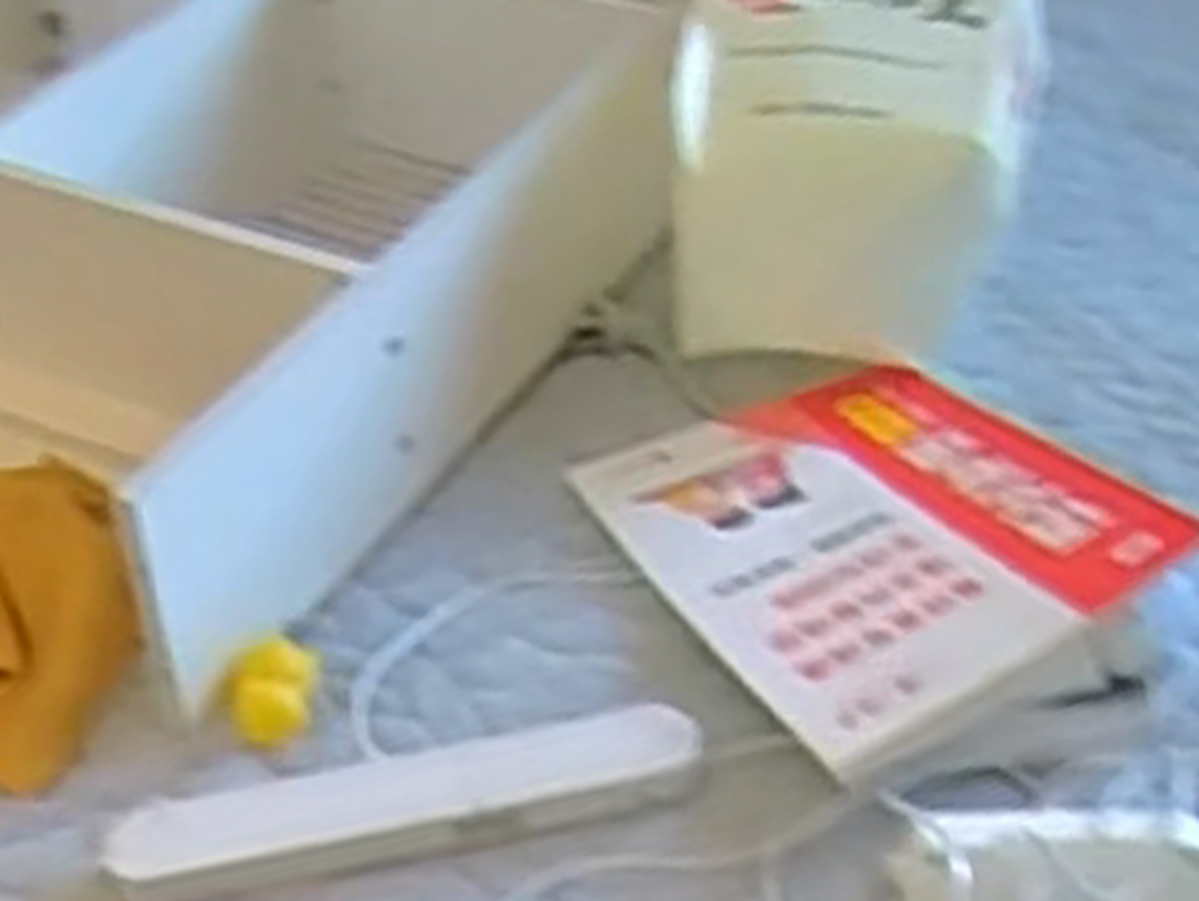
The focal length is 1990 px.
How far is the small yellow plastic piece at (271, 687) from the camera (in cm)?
93.0
